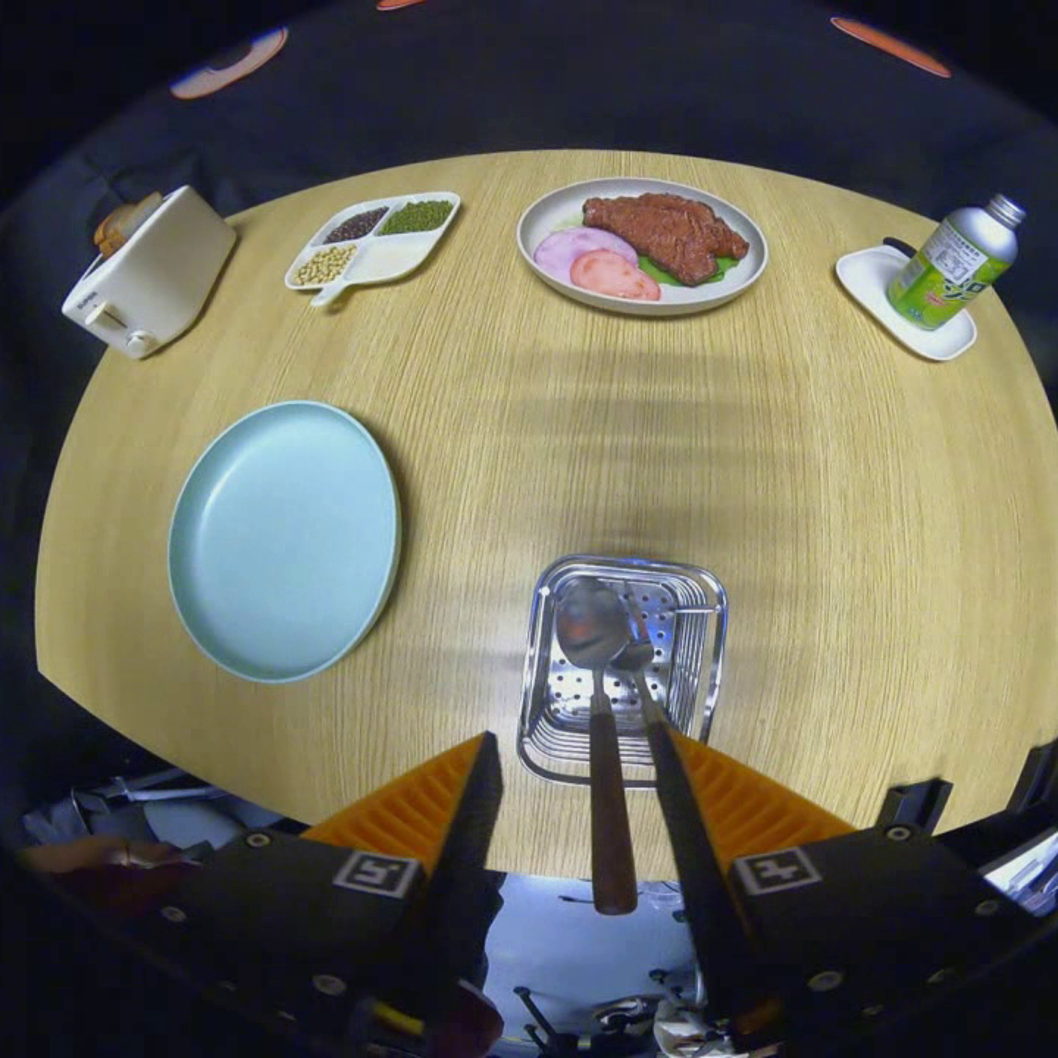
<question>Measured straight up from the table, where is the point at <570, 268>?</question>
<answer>1.9cm</answer>
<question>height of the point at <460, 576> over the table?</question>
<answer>0.0cm</answer>
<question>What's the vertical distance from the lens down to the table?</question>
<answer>27.7cm</answer>
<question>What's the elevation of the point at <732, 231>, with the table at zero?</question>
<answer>3.2cm</answer>
